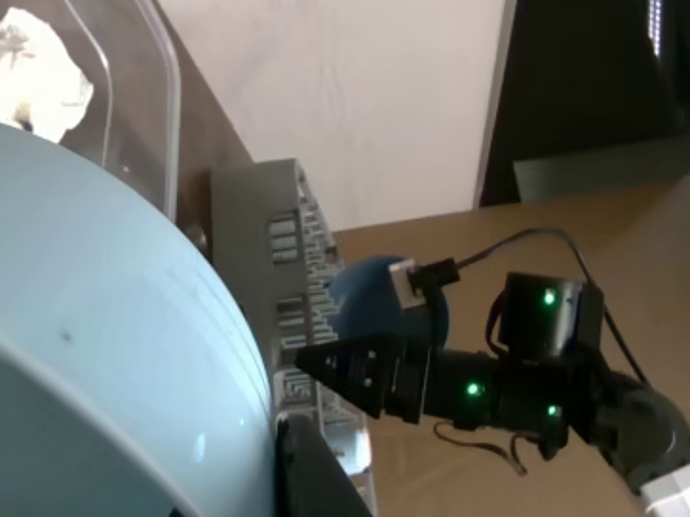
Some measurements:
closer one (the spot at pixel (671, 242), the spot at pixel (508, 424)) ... spot at pixel (508, 424)
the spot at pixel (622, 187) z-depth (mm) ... 1338
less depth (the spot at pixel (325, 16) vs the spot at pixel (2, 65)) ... spot at pixel (2, 65)
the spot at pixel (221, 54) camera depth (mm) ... 694
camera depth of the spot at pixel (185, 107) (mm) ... 639
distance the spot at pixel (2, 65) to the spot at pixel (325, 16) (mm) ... 495
